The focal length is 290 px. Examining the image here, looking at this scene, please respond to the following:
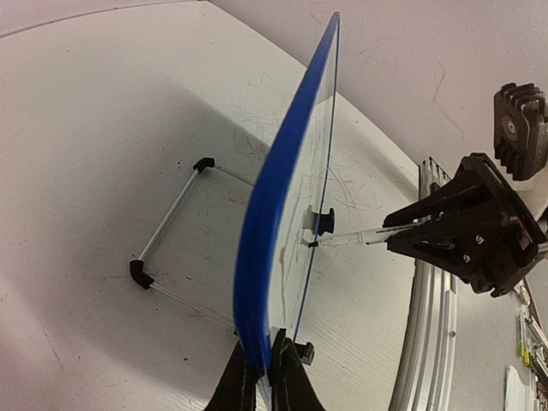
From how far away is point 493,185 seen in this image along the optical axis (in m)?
0.163

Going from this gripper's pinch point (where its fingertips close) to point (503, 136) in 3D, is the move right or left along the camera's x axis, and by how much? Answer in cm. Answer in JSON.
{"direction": "right", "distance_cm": 14.4}

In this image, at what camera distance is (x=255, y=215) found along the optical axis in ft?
0.171

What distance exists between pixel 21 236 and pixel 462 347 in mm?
590

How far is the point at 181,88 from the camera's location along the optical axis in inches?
14.93

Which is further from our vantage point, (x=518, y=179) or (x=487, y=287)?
(x=487, y=287)

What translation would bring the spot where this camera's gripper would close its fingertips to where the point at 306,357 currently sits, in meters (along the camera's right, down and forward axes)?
(0.033, 0.079, 0.124)

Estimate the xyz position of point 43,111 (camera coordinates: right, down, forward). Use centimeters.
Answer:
(-24.6, -9.7, 24.5)

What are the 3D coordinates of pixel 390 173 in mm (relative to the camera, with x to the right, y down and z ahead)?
(246, -53, 545)

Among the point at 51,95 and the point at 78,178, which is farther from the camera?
the point at 51,95

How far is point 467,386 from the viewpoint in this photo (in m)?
0.317

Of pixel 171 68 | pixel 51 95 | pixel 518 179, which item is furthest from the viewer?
pixel 171 68

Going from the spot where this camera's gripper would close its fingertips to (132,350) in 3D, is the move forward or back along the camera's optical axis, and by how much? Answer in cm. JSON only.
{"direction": "forward", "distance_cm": 8.7}

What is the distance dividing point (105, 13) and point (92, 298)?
499 mm

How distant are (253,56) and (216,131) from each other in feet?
0.934

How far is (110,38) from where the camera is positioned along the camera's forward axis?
1.210ft

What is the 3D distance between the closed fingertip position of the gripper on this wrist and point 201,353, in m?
0.142

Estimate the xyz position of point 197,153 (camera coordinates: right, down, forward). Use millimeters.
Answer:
(-79, -53, 324)

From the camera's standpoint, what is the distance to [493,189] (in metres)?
0.159

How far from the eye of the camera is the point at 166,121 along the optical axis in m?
0.328

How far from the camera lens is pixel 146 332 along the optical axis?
0.638 ft

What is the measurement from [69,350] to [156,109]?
28.1 centimetres

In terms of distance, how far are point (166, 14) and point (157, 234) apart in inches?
19.67

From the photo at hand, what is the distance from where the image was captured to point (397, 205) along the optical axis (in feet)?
1.598

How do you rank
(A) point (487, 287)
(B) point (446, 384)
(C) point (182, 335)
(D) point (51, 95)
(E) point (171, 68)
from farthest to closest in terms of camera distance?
(E) point (171, 68)
(B) point (446, 384)
(D) point (51, 95)
(C) point (182, 335)
(A) point (487, 287)

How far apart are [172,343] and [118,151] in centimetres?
19.5
